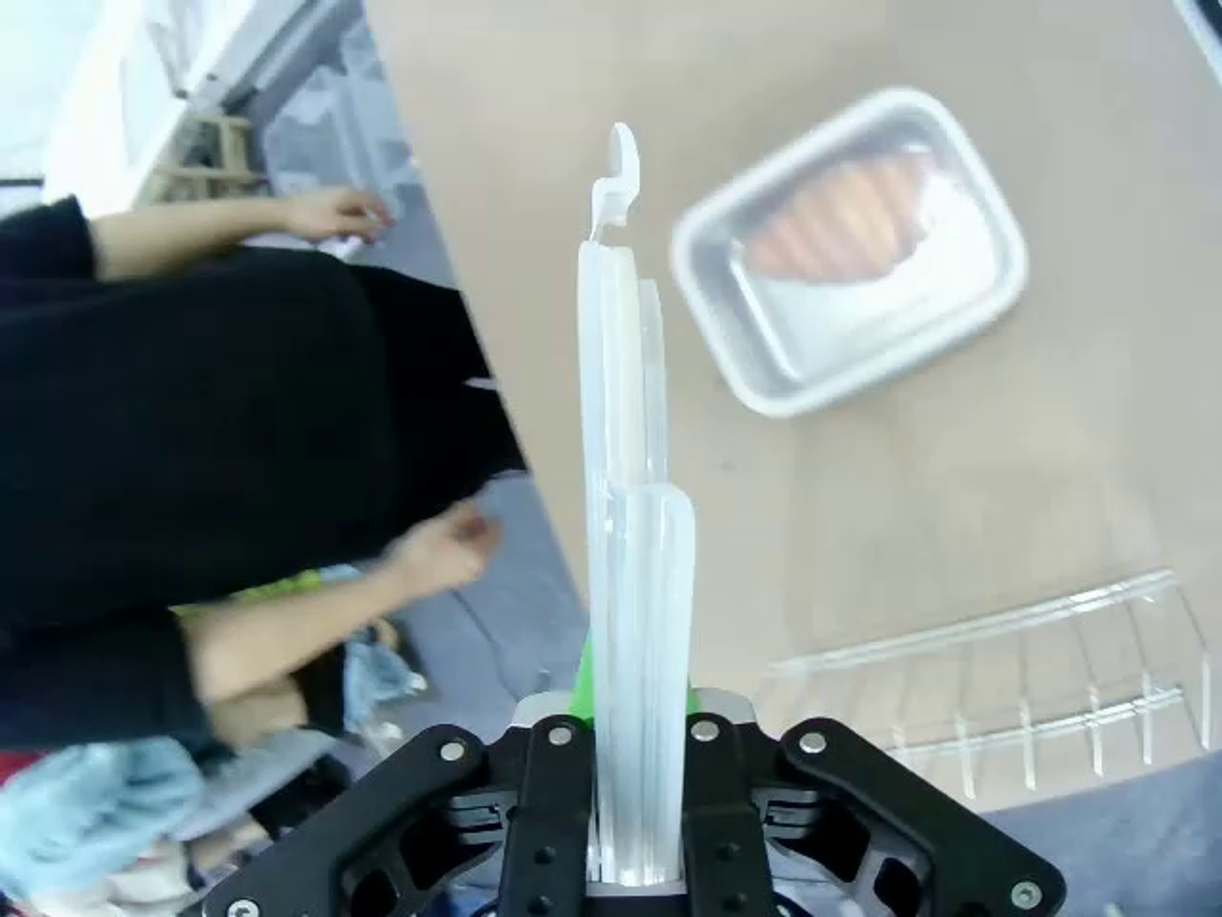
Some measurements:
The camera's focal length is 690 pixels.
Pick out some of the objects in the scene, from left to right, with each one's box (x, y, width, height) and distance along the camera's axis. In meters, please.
1. clear plastic bin: [262, 67, 110, 130]; 1.822 m
2. clear plastic bin: [340, 21, 78, 189]; 1.662 m
3. light blue cloth: [344, 638, 72, 96]; 1.965 m
4. clear plastic bin: [672, 88, 355, 328]; 0.367 m
5. brown croissant: [743, 149, 195, 134]; 0.367 m
6. white wire rack: [769, 569, 443, 231]; 0.373 m

